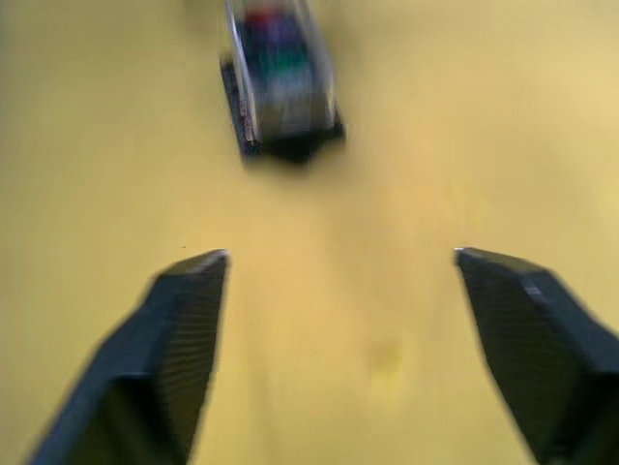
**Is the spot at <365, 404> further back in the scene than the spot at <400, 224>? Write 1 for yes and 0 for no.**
0

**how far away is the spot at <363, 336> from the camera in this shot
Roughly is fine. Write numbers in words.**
Fourteen centimetres.

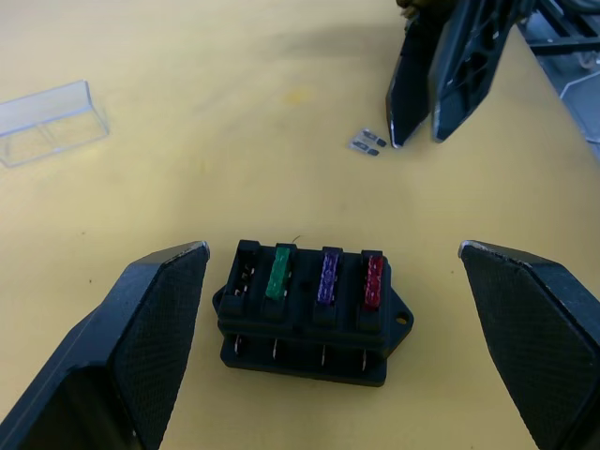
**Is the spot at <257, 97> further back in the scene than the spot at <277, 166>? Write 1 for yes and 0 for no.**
1

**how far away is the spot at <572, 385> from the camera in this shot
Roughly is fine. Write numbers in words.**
Six centimetres.

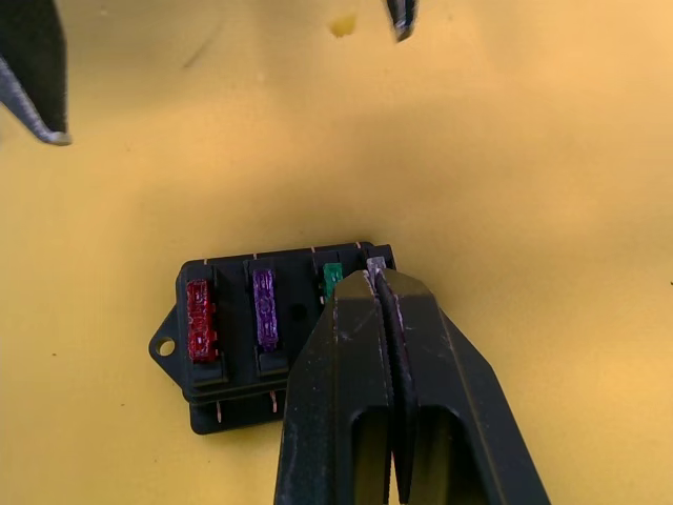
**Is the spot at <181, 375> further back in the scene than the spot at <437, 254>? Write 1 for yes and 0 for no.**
0

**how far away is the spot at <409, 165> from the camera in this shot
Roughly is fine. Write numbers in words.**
Fourteen centimetres.

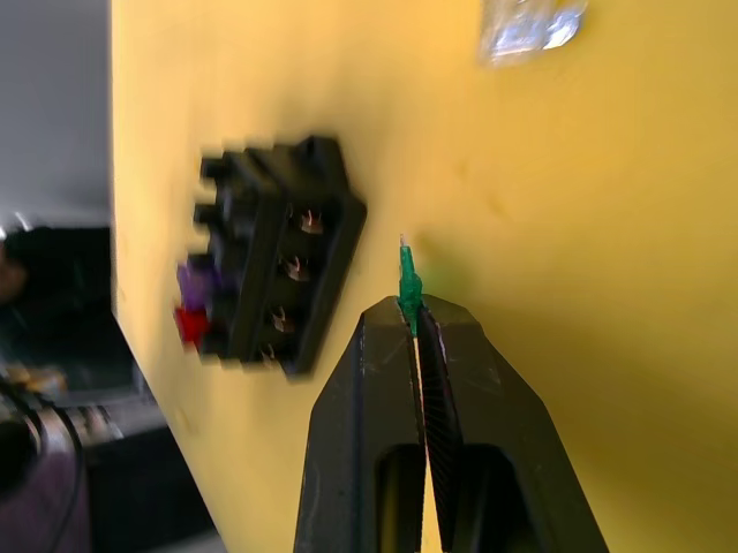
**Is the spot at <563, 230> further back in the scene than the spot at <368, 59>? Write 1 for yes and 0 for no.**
0

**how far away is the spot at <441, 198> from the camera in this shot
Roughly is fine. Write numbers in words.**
Ten centimetres.

